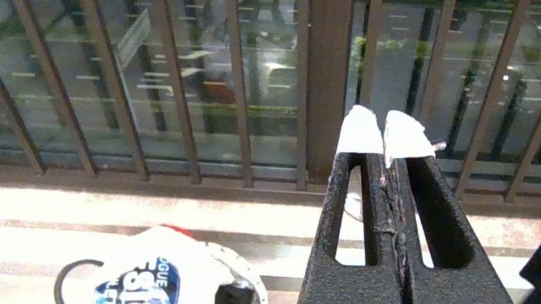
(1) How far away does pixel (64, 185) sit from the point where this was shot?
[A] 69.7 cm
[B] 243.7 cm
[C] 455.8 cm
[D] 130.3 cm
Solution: D
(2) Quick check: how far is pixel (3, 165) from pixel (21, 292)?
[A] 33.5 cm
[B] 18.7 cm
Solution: A
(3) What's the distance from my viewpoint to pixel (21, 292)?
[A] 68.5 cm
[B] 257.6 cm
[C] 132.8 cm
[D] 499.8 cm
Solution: C
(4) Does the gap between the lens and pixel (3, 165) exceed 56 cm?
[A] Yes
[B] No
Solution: A
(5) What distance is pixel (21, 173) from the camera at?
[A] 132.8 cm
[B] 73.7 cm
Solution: A
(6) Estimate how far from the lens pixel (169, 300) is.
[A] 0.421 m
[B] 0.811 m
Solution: B
